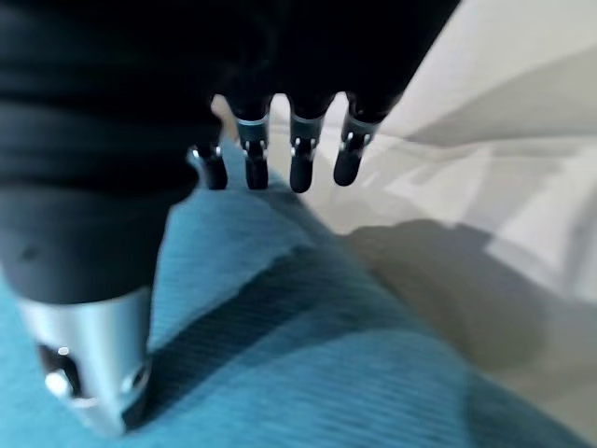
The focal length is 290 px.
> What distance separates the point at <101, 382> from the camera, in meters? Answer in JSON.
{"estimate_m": 0.067}
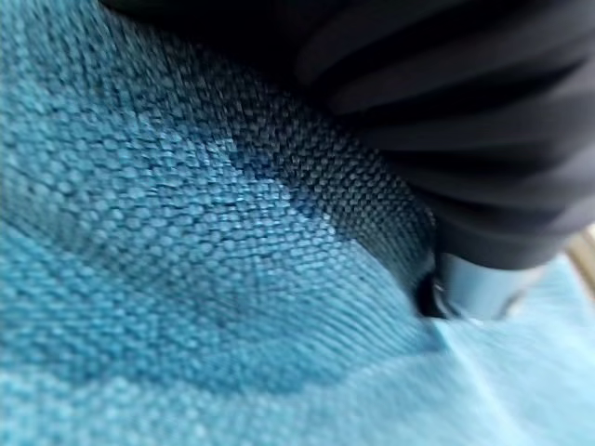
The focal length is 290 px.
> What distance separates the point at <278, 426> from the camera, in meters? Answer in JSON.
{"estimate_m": 0.073}
